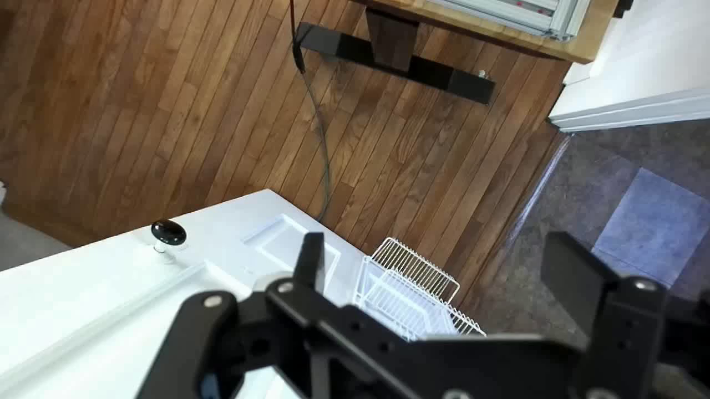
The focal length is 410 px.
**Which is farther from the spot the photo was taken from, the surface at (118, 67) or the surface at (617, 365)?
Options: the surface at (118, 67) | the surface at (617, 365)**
the surface at (118, 67)

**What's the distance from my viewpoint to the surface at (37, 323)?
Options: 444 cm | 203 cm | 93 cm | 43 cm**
43 cm

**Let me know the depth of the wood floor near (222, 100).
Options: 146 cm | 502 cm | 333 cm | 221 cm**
146 cm

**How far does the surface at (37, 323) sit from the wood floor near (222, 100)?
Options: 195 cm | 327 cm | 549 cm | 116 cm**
116 cm

